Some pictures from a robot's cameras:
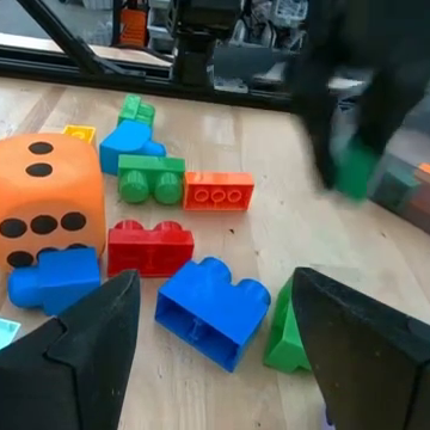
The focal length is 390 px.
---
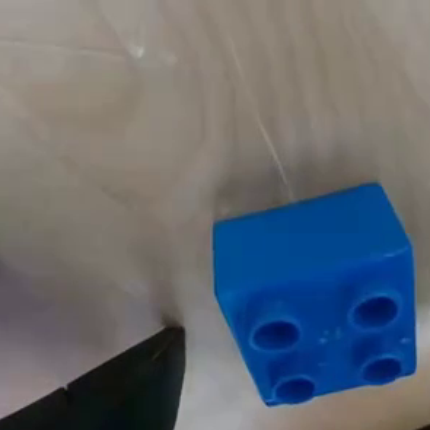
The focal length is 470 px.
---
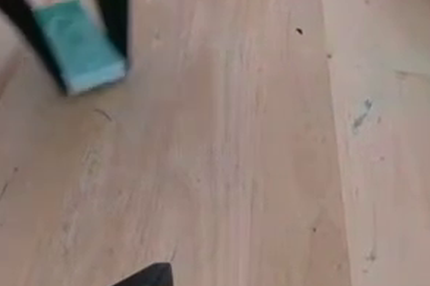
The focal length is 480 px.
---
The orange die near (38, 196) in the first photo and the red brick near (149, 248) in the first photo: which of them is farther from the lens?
the red brick
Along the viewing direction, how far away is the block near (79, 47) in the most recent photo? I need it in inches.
about 9.7 inches
